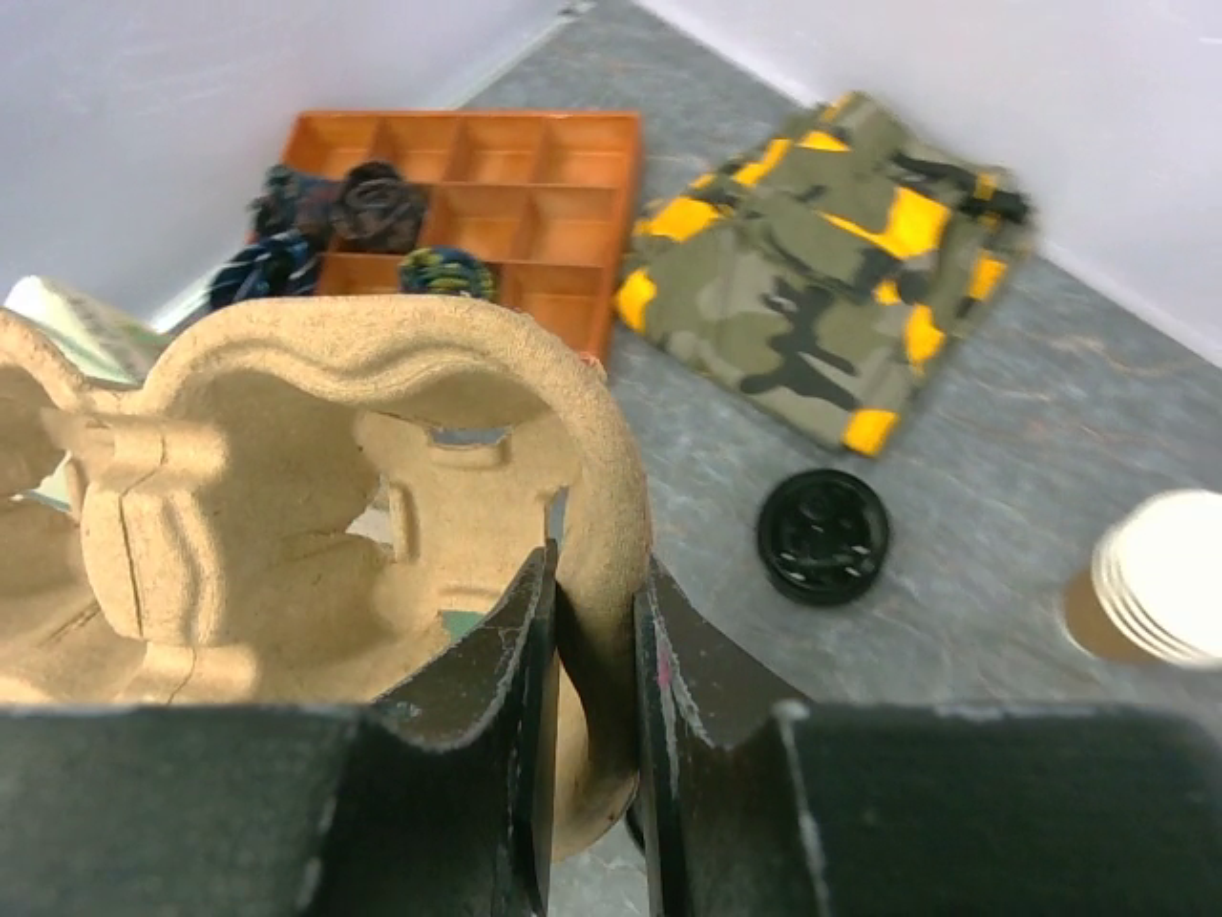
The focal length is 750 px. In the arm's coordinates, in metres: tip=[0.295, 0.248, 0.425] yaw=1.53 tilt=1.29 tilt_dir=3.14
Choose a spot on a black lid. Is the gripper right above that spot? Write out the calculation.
Black lid: at (825, 530)
Going straight down, the gripper lands at: (598, 564)
Offset right in the image ≈ 0.112 m
Offset up in the image ≈ 0.128 m
Image right, in the arm's axes = (cos(yaw), sin(yaw)) = (cos(1.53), sin(1.53)) = (0.041, 0.999)
Image up, in the arm's axes = (-sin(yaw), cos(yaw)) = (-0.999, 0.041)
Move = offset right × image right + offset up × image up = 0.112 × (0.041, 0.999) + 0.128 × (-0.999, 0.041) = (-0.123, 0.117) m
New position = tip + move = (0.295, 0.248) + (-0.123, 0.117) = (0.172, 0.365) m
Length of the move = √((-0.123)² + 0.117²) = 0.170 m
Lined up (within 0.02 m)? 0.170 ≥ 0.02, so no
